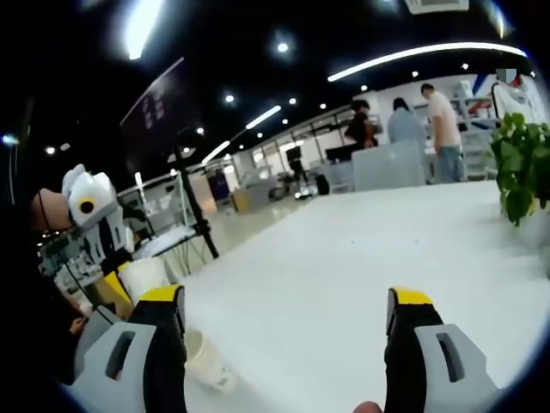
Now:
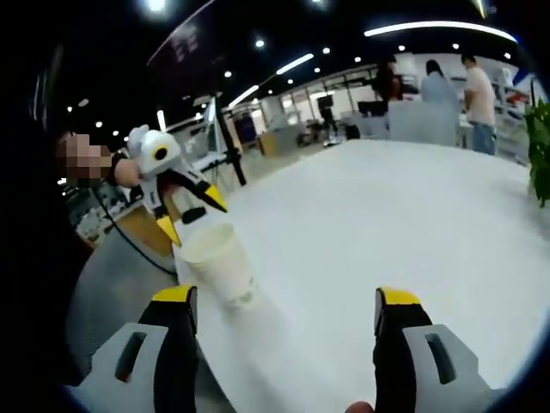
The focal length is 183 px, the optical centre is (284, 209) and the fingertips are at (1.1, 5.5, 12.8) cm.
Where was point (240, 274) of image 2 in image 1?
[214, 368]
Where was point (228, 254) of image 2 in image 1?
[199, 356]
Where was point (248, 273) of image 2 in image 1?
[221, 365]
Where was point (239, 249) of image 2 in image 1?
[211, 350]
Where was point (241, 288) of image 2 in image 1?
[217, 377]
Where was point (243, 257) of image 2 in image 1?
[216, 354]
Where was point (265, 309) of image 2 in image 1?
[243, 391]
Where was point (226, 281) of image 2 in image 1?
[203, 374]
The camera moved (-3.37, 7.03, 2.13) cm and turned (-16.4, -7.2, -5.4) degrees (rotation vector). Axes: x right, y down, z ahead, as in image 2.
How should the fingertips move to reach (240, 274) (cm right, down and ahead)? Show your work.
Match in image 1: (214, 368)
Lens distortion: too large to triangulate
Estimated depth ≈ 19.5 cm
Right of the camera ≈ -5.0 cm
Down from the camera ≈ 7.4 cm
Offset = (right, down, depth) - fingertips = (-5.0, 7.4, 19.5) - (1.1, 5.5, 12.8) = (-6.1, 1.9, 6.7) cm
If I closed now, would that point be between the fingertips? no
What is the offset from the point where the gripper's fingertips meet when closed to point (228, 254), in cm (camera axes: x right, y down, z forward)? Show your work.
Match in image 1: (199, 356)
Lens distortion: too large to triangulate
Estimated depth ≈ 17.8 cm
Right of the camera ≈ -5.8 cm
Down from the camera ≈ 4.6 cm
Offset = (right, down, depth) - fingertips = (-5.8, 4.6, 17.8) - (1.1, 5.5, 12.8) = (-6.9, -0.9, 5.0) cm
If I closed now, would that point be between the fingertips? no
